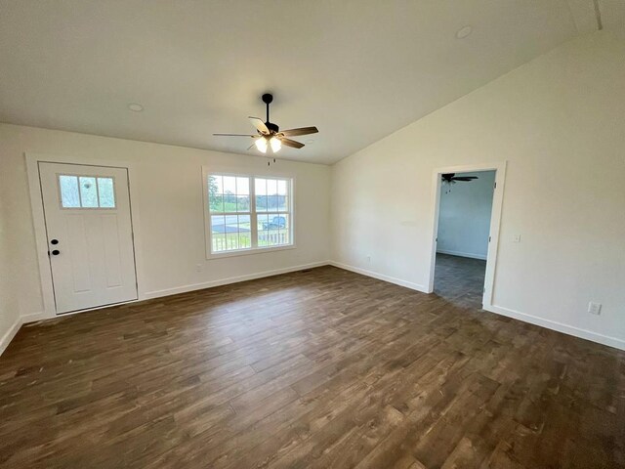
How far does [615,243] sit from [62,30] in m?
5.75

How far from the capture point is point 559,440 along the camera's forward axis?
174 cm

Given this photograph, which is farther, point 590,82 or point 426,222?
point 426,222

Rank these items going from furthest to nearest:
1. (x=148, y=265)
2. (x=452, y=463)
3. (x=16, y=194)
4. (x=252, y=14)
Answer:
(x=148, y=265)
(x=16, y=194)
(x=252, y=14)
(x=452, y=463)

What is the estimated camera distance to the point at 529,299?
137 inches

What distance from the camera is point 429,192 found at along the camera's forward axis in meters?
4.38

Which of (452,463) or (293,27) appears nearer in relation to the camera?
(452,463)

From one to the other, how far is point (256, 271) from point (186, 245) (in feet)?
4.92

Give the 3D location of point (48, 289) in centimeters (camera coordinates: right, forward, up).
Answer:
(-359, 344, -75)

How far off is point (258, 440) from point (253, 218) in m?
4.02

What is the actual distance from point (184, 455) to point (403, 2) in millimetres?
3802

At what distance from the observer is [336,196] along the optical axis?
6.25 m

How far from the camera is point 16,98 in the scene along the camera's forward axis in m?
2.64

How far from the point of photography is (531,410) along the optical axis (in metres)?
1.99

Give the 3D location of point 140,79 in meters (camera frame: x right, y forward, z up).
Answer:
(-1.79, 2.63, 1.61)

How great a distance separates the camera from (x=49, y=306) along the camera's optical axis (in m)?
3.46

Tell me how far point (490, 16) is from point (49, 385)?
5.30m

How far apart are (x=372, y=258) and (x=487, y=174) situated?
4827 mm

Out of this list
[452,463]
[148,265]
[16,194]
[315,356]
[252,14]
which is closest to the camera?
[452,463]

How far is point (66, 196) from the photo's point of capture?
347 cm

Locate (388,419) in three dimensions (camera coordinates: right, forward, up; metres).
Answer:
(0.56, 1.88, -1.38)

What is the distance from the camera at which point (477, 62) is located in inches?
121

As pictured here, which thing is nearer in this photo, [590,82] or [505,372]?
[505,372]
